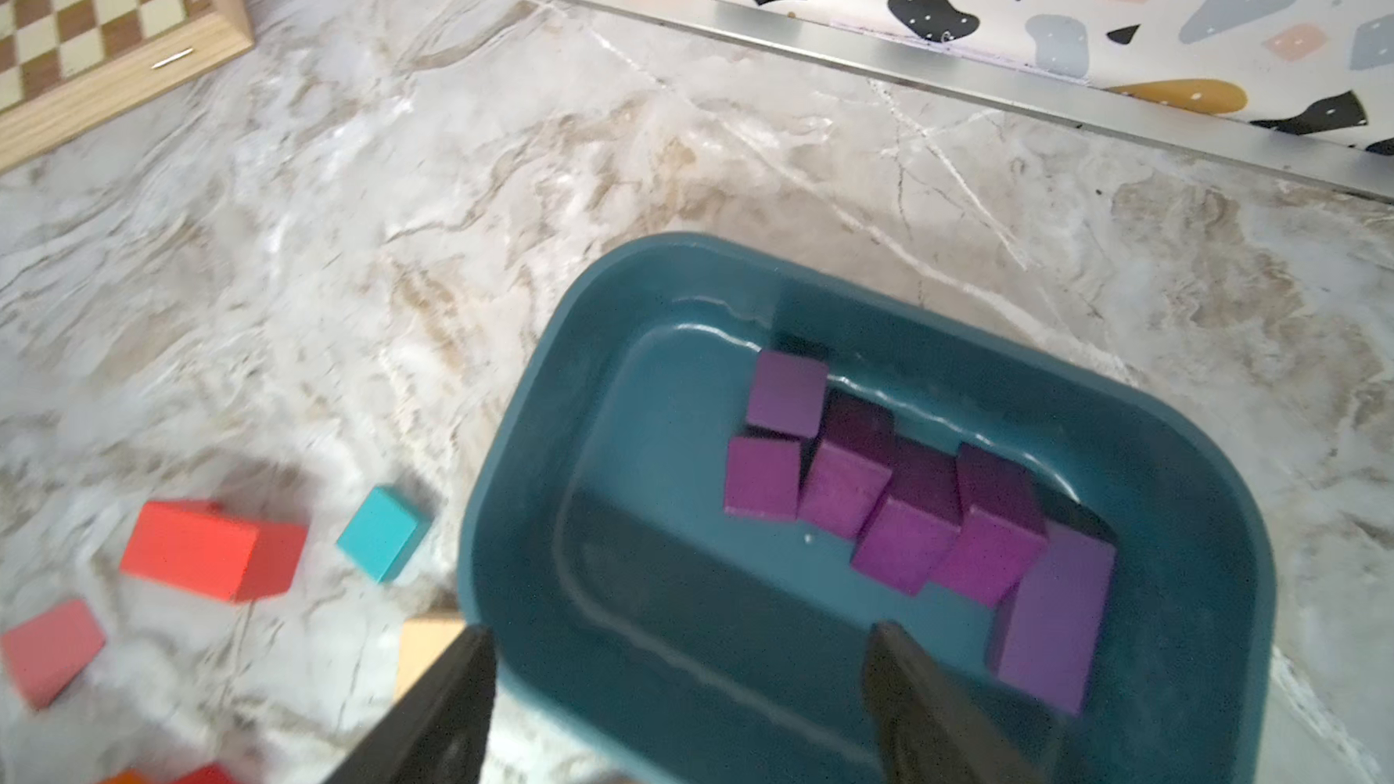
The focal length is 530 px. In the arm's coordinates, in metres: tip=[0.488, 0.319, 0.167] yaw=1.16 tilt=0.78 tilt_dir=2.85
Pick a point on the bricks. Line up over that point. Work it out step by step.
Bricks: pixel (901, 518)
Going straight down, the gripper lands at: (721, 582)
Error right in the picture ≈ 0.071 m
Error up in the picture ≈ 0.024 m
Picture right, in the arm's axes = (cos(yaw), sin(yaw)) = (cos(1.16), sin(1.16)) = (0.399, 0.917)
Picture up, in the arm's axes = (-sin(yaw), cos(yaw)) = (-0.917, 0.399)
Move = error right × picture right + error up × picture up = 0.071 × (0.399, 0.917) + 0.024 × (-0.917, 0.399) = (0.006, 0.075) m
Goal = tip + move = (0.488, 0.319) + (0.006, 0.075) = (0.494, 0.394) m
Length of the move = √(0.006² + 0.075²) = 0.075 m
Lined up already (within 0.02 m)? 0.075 ≥ 0.02, so no
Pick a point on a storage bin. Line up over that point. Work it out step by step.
Storage bin: pixel (548, 383)
Going straight down, the gripper lands at: (721, 582)
Error right in the picture ≈ -0.063 m
Error up in the picture ≈ 0.071 m
Picture right, in the arm's axes = (cos(yaw), sin(yaw)) = (cos(1.16), sin(1.16)) = (0.399, 0.917)
Picture up, in the arm's axes = (-sin(yaw), cos(yaw)) = (-0.917, 0.399)
Move = error right × picture right + error up × picture up = -0.063 × (0.399, 0.917) + 0.071 × (-0.917, 0.399) = (-0.090, -0.029) m
Goal = tip + move = (0.488, 0.319) + (-0.090, -0.029) = (0.398, 0.290) m
Length of the move = √((-0.090)² + (-0.029)²) = 0.095 m
Lined up already (within 0.02 m)? 0.095 ≥ 0.02, so no
